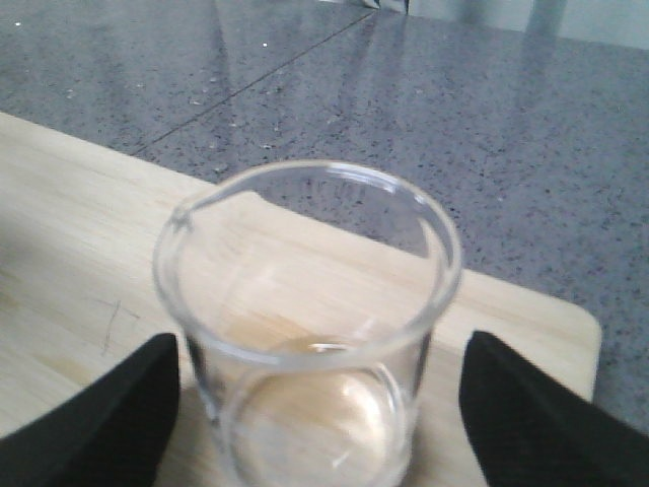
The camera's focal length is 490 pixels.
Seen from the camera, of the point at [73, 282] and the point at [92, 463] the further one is the point at [73, 282].
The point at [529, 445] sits 8.4 centimetres from the camera.
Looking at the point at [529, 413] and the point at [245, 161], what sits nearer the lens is the point at [529, 413].
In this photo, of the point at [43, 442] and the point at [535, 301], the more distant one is the point at [535, 301].
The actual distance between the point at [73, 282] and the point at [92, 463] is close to 9.5 centimetres.
